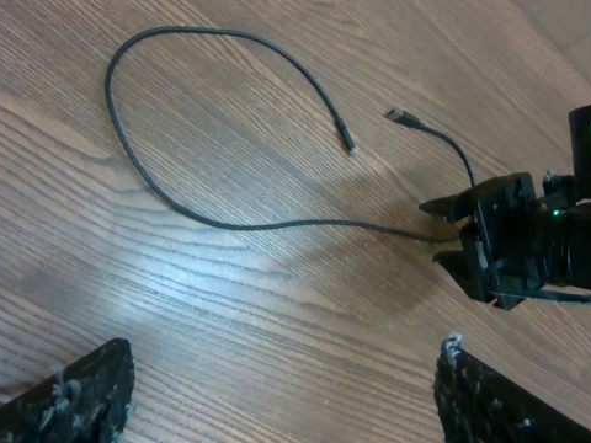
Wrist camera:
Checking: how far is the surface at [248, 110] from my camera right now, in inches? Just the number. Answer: 14.7
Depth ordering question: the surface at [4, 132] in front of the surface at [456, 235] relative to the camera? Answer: yep
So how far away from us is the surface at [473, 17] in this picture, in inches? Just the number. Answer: 21.3
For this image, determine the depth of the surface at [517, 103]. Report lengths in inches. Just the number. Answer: 21.7
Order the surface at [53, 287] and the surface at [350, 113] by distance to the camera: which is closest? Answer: surface at [53, 287]
